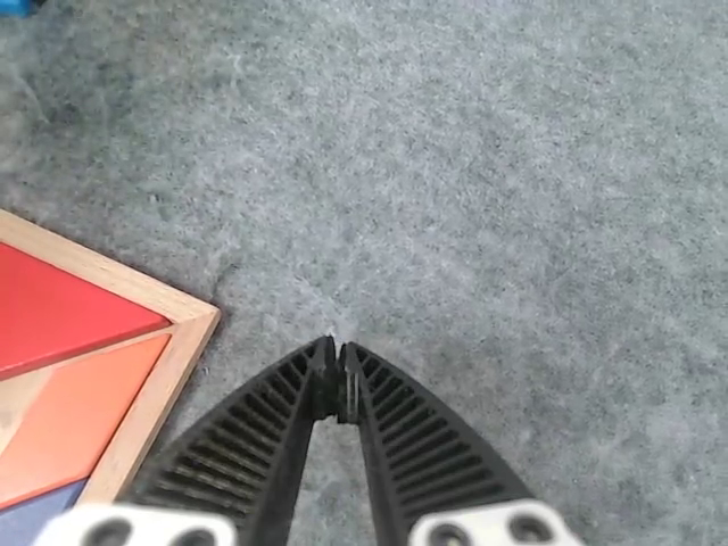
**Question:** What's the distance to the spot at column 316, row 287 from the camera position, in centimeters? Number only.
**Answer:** 19.3

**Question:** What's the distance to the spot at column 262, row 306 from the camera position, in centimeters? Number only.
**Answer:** 18.7

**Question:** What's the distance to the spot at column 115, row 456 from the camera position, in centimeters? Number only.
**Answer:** 16.0

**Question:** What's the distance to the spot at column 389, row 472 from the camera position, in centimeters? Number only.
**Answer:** 8.9

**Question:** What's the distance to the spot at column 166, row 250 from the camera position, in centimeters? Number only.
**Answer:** 18.8

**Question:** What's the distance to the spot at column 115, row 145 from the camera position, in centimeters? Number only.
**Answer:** 19.9

